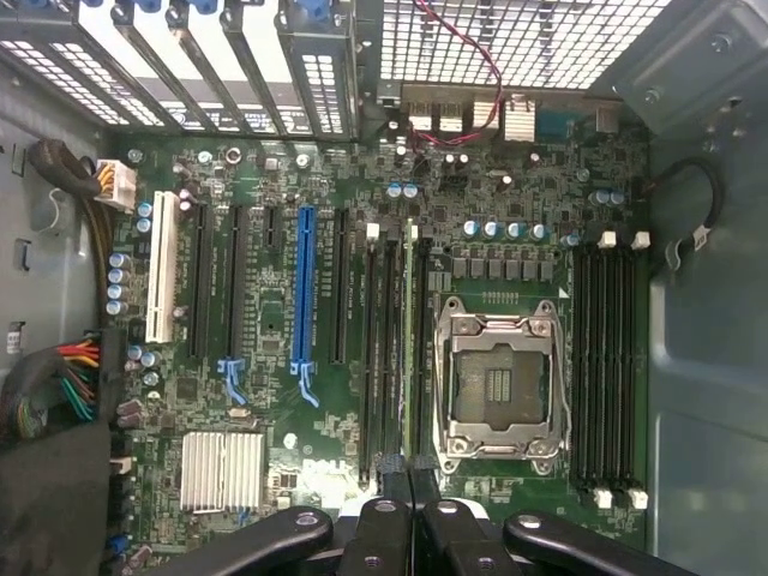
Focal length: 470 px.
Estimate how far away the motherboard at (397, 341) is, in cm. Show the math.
Actual size ≈ 30.4 cm
Edge pixels: (129, 350), (646, 333)
Size in pixels = √((646 - 129)² + (350 - 333)²) = 517 px
Distance from the camera = focal length × actual size / size in pixels = 470 × 30.4 / 517 = 27.6 cm
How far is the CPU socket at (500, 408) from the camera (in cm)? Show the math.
Actual size ≈ 8.3 cm
Edge pixels: (500, 316), (500, 459)
Size in pixels = 459 - 316 = 143 px
Distance from the camera = focal length × actual size / size in pixels = 470 × 8.3 / 143 = 27.3 cm
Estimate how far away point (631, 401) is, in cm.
27.7
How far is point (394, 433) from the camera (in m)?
0.275
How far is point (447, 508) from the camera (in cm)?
10.1
